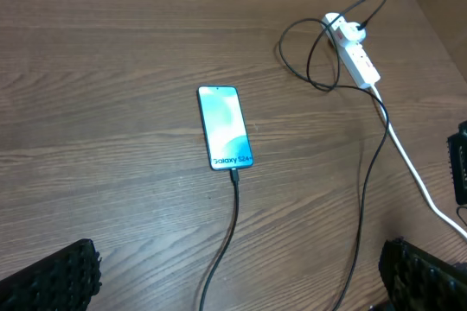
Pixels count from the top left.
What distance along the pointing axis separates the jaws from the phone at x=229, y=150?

361 millimeters

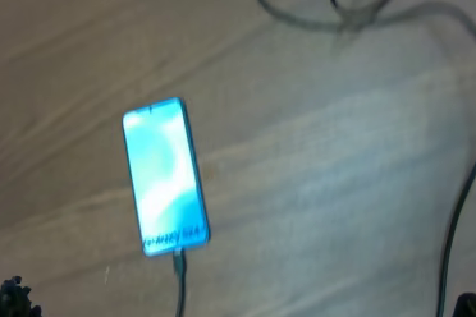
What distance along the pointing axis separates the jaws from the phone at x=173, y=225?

293 millimeters

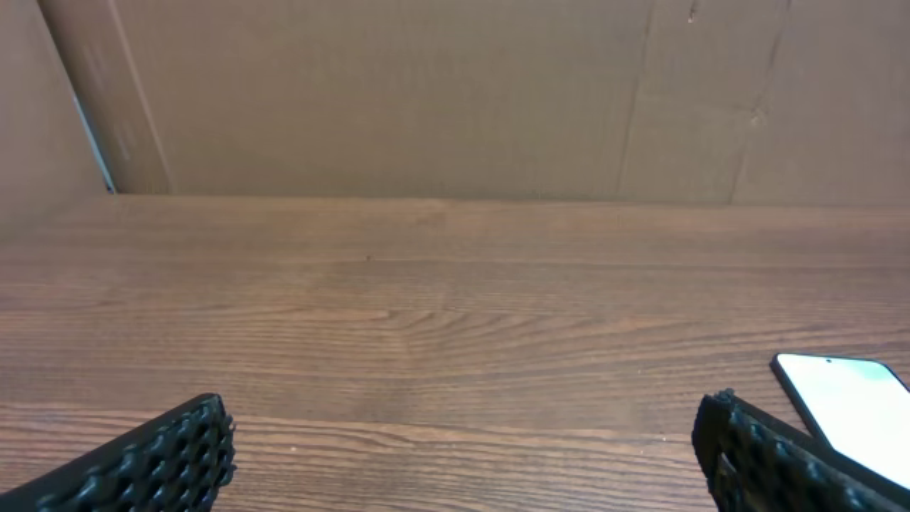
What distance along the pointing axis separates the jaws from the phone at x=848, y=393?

166 millimeters

